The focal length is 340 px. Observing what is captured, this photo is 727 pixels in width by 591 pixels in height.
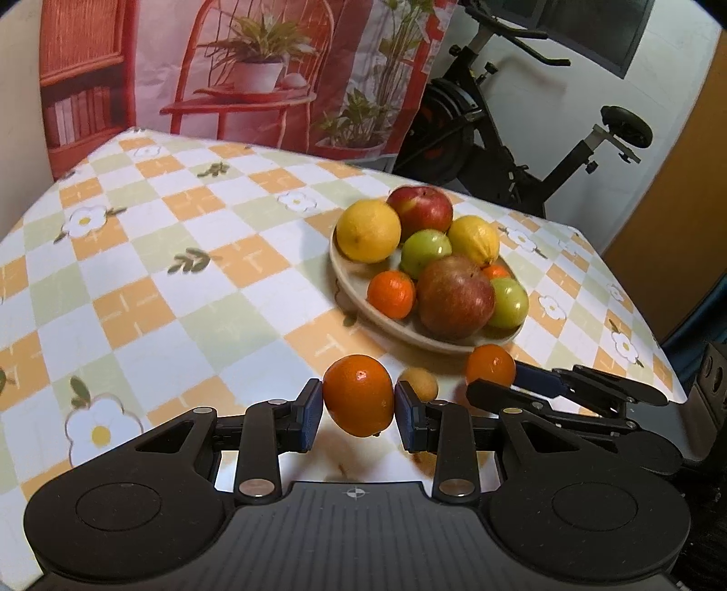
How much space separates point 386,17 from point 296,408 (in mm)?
1127

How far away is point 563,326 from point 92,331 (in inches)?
17.90

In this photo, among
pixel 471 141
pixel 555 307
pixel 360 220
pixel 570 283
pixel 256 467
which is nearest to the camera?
pixel 256 467

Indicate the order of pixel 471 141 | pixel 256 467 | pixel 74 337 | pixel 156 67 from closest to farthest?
pixel 256 467 < pixel 74 337 < pixel 156 67 < pixel 471 141

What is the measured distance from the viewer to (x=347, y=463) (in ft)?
0.622

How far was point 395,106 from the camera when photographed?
3.556 ft

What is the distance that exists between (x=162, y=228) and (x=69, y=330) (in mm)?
135

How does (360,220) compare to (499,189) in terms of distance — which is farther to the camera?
(499,189)

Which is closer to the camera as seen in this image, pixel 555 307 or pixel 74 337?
pixel 74 337

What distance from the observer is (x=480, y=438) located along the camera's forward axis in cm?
9.8

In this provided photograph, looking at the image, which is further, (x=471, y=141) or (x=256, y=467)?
(x=471, y=141)

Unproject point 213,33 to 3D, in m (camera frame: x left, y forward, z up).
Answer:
(0.314, 0.510, 0.600)

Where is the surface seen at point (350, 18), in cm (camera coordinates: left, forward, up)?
(1.8, 69.4, 80.7)

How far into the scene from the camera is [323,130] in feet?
3.193

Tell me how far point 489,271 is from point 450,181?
1.189 m

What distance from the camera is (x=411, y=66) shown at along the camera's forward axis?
0.976m

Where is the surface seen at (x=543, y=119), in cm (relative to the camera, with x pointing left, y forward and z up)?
(-79.9, 113.2, 80.6)

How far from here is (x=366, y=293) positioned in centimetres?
28.3

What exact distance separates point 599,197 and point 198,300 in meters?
1.508

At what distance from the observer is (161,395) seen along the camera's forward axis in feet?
0.601

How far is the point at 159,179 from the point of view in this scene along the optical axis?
13.06 inches

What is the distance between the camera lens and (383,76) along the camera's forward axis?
0.944 meters

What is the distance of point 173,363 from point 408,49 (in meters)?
1.192
